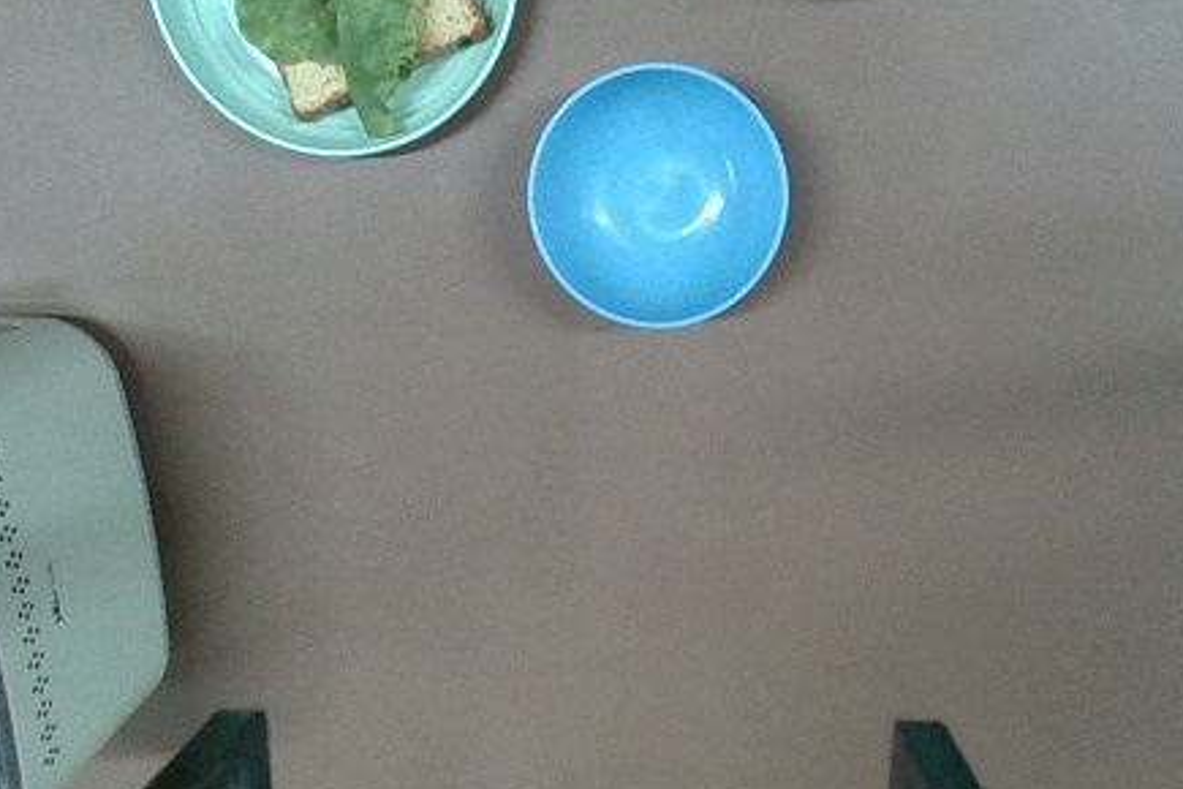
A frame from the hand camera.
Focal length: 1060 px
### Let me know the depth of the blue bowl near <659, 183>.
The distance from the camera to the blue bowl near <659, 183> is 0.581 m.

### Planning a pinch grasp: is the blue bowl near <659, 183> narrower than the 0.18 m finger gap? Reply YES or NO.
YES.

